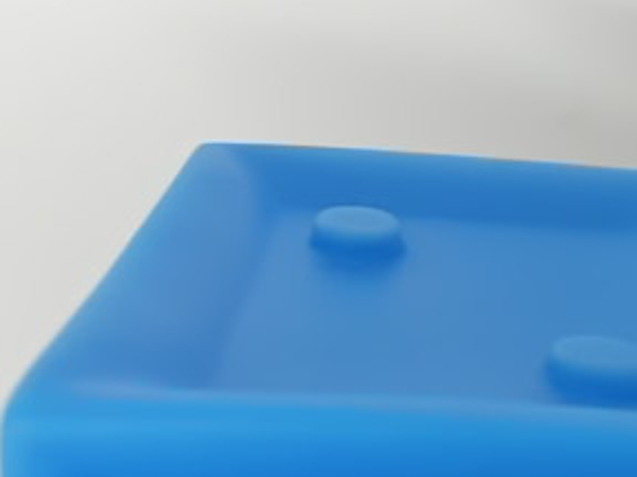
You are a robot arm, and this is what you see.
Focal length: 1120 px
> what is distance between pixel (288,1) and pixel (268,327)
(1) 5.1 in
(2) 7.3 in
1
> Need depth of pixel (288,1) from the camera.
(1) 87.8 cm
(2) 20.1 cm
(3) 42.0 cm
2
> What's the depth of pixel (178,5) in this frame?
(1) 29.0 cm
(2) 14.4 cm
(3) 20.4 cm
3
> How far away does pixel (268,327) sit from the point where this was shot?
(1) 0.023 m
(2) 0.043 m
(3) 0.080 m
3
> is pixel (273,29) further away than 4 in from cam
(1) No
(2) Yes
2
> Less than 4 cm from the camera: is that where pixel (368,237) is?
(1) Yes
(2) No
2
